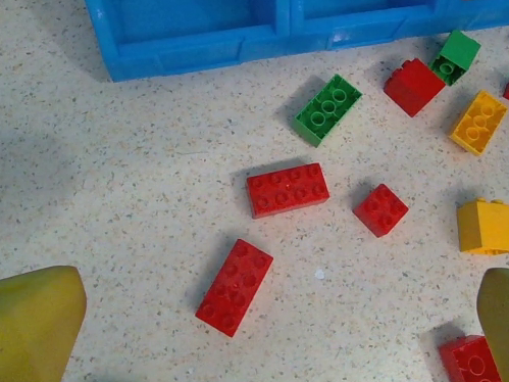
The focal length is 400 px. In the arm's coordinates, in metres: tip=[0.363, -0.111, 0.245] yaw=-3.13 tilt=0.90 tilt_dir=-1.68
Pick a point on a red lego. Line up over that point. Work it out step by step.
Red lego: at (224, 306)
Where the gripper would land: (233, 308)
Error right in the picture ~ -0.006 m
Error up in the picture ~ 0.001 m
Picture right, in the arm's axes = (cos(yaw), sin(yaw)) = (cos(-3.13), sin(-3.13)) = (-1.000, -0.012)
Picture up, in the arm's axes = (-sin(yaw), cos(yaw)) = (0.012, -1.000)
Move = error right * picture right + error up * picture up = -0.006 * (-1.000, -0.012) + 0.001 * (0.012, -1.000) = (0.006, -0.001) m
Goal = tip + move = (0.363, -0.111) + (0.006, -0.001) = (0.369, -0.112) m
Length of the move = sqrt(0.006**2 + (-0.001)**2) = 0.006 m
Lined up to begin with (within 0.02 m)? 0.006 < 0.02, so yes
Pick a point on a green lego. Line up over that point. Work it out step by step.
Green lego: at (324, 112)
Where the gripper would land: (233, 308)
Error right in the picture ~ 0.072 m
Error up in the picture ~ 0.161 m
Picture right, in the arm's axes = (cos(yaw), sin(yaw)) = (cos(-3.13), sin(-3.13)) = (-1.000, -0.012)
Picture up, in the arm's axes = (-sin(yaw), cos(yaw)) = (0.012, -1.000)
Move = error right * picture right + error up * picture up = 0.072 * (-1.000, -0.012) + 0.161 * (0.012, -1.000) = (-0.070, -0.162) m
Goal = tip + move = (0.363, -0.111) + (-0.070, -0.162) = (0.293, -0.273) m
Length of the move = sqrt((-0.070)**2 + (-0.162)**2) = 0.176 m
Lined up to begin with (within 0.02 m)? 0.176 >= 0.02, so no
